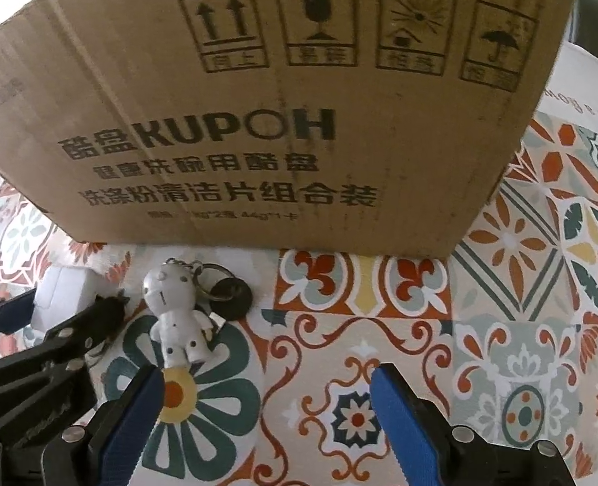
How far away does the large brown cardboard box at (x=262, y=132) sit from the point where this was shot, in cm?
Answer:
about 9.6 cm
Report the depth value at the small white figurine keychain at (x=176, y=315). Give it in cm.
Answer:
about 13.9 cm
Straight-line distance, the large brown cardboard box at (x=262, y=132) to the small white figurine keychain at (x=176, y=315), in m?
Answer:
about 0.092 m
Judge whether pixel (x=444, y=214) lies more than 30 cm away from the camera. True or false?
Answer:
false
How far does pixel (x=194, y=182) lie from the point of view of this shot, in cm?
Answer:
about 12.2 cm
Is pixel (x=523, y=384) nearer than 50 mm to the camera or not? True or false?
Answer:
false
